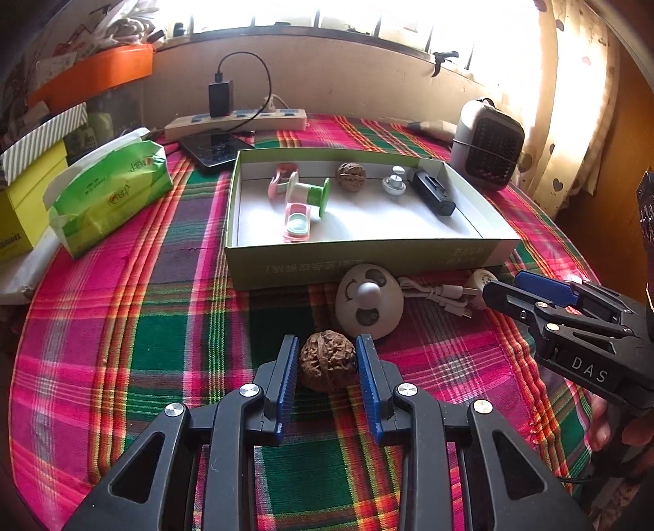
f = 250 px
The point at 538,284 further away than the point at 473,404?
[A] No [B] Yes
-> B
Pick the farther one: the point at 159,246 or the point at 216,73.
[A] the point at 216,73 [B] the point at 159,246
-> A
Depth of the point at 202,206 from the viewer?
[A] 4 inches [B] 2 inches [C] 1 inch [D] 8 inches
-> D
Which object has the greater depth, the point at 277,255 or the point at 249,155?
[A] the point at 249,155 [B] the point at 277,255
-> A
